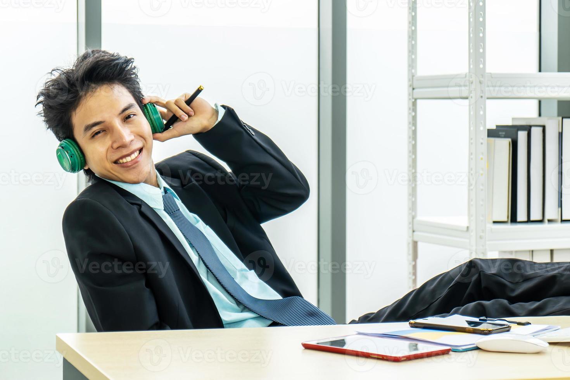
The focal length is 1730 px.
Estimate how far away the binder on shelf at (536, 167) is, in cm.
420.7
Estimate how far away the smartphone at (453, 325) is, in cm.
315.4
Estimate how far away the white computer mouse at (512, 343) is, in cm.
303.2
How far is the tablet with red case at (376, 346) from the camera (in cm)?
304.6
